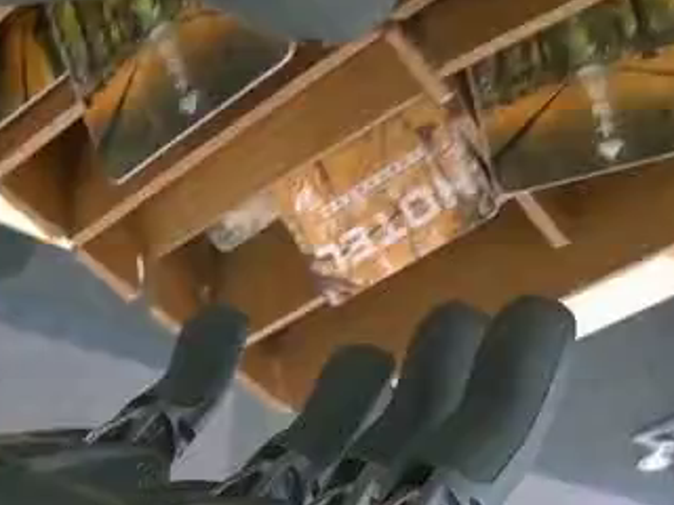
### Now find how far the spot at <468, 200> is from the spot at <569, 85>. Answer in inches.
1.4

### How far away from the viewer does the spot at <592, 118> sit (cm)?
20.2

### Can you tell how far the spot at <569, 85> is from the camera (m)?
0.203

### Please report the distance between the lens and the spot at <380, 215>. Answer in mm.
231

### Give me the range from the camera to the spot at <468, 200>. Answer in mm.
220

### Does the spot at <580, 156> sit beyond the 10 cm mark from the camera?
yes

